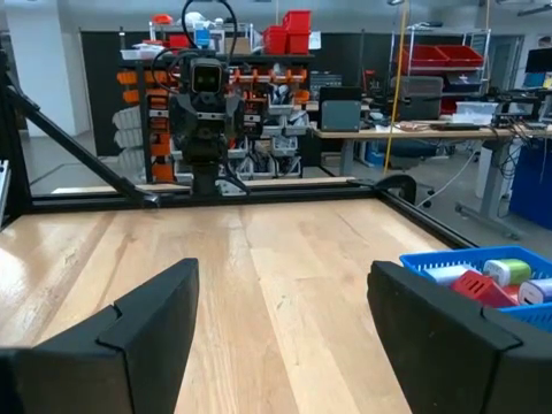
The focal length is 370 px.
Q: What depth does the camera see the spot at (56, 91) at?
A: 4585 millimeters.
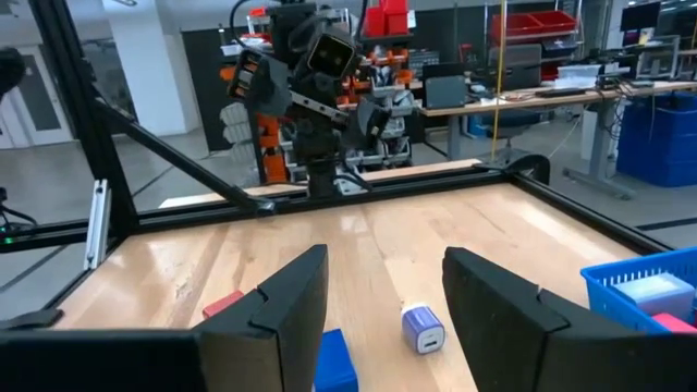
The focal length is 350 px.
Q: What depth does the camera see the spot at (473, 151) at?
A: 3267 millimeters.
